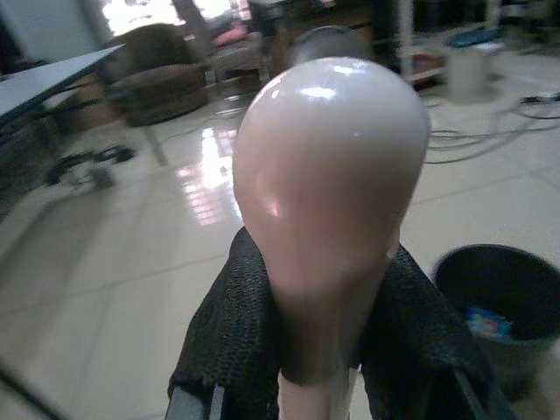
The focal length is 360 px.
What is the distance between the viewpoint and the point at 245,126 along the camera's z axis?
0.061 metres

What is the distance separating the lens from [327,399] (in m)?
0.079

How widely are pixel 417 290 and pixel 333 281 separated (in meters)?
0.017

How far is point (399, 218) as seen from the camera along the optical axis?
0.063 metres

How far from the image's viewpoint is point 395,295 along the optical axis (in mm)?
63

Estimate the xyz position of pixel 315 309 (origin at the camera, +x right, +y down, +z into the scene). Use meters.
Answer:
(0.006, 0.017, 0.060)

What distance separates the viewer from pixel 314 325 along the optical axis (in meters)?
0.063

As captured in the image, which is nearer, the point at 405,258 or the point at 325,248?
the point at 325,248

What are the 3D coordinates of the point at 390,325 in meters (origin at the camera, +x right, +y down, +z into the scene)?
(0.019, 0.020, 0.062)

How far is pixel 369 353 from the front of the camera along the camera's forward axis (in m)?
0.068

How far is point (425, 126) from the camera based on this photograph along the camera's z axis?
66 millimetres

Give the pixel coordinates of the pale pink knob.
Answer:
[329, 174]

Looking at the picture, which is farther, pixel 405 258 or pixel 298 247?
pixel 405 258

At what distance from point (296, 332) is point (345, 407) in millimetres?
55

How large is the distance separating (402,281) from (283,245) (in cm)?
2.5

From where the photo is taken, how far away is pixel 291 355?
72 millimetres
